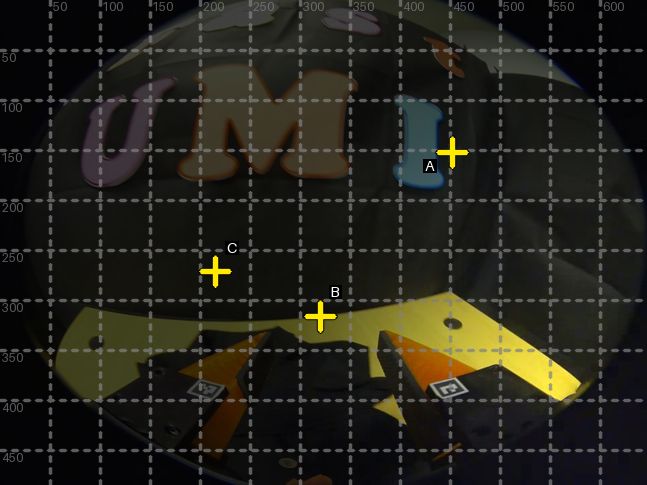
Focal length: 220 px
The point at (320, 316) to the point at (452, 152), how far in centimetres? 57.5
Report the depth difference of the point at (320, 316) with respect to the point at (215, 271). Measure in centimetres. 7.2
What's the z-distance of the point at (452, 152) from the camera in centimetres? 43.2
